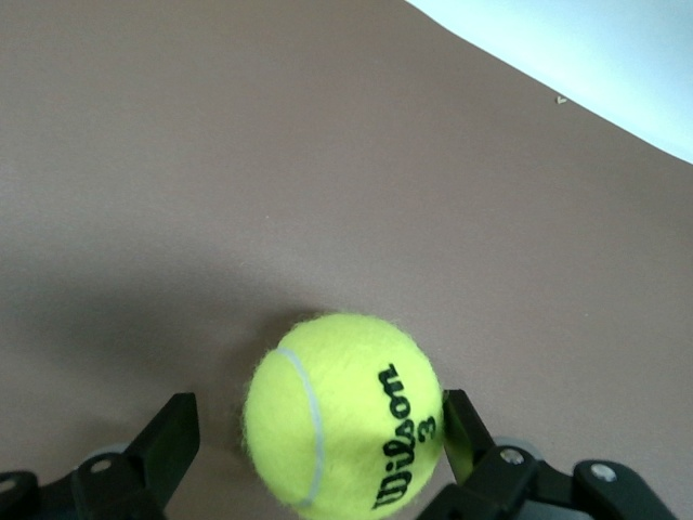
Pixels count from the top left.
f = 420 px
<question>What's the spacing between the jaw tips and the yellow-green tennis ball? I need it in inches. Return JSON.</question>
<answer>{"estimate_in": 1.7}</answer>
